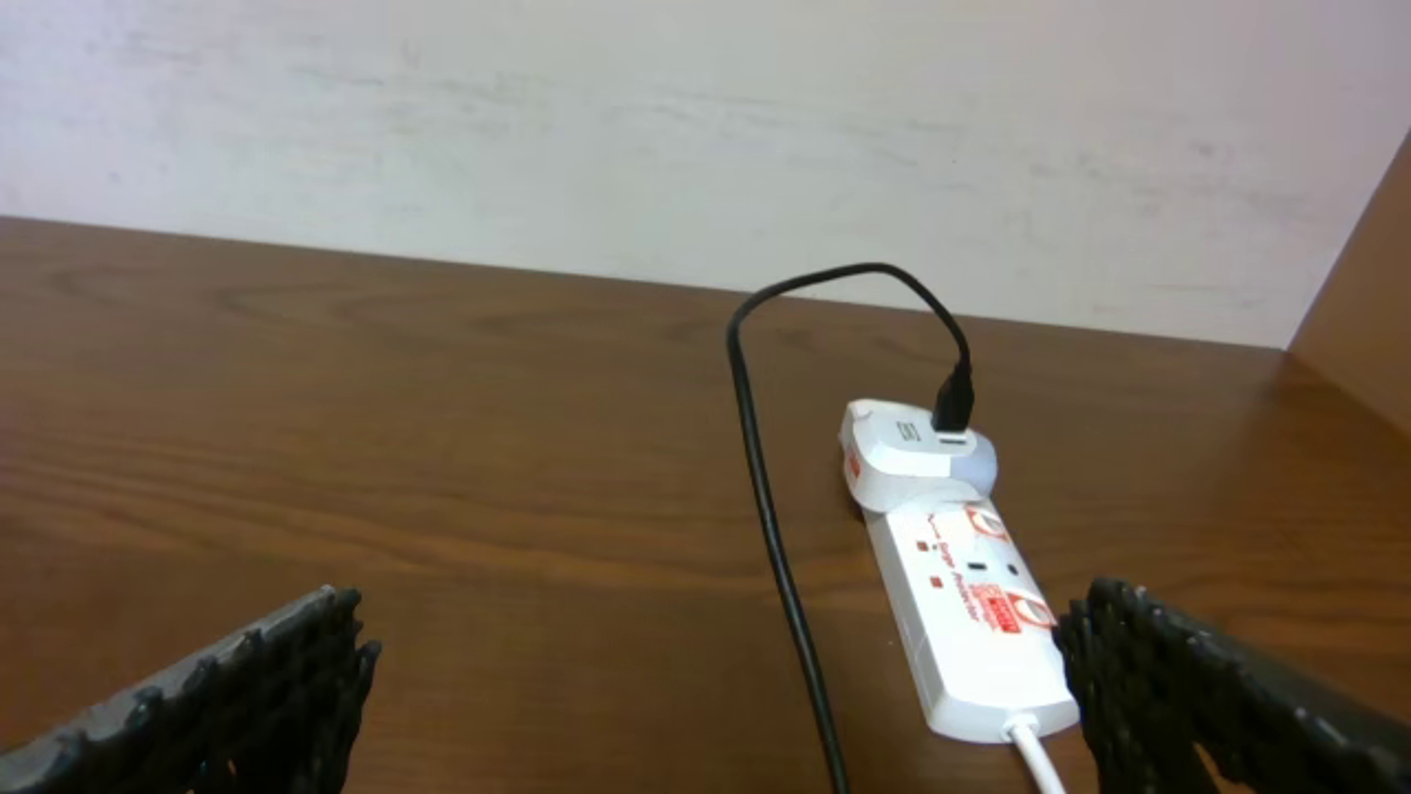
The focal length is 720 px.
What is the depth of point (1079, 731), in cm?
27.9
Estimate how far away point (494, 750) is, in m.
0.249
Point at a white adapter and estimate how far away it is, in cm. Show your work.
Location: (973, 609)
Opposite edges: (902, 407), (1014, 739)
Size in the image = sqrt((1014 - 902)**2 + (739 - 407)**2) = 350 px
Physical size ~ 15.8 cm
Depth = focal length * physical size / size in the image = 720 * 15.8 / 350 = 32.5 cm
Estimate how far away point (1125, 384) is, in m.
0.556
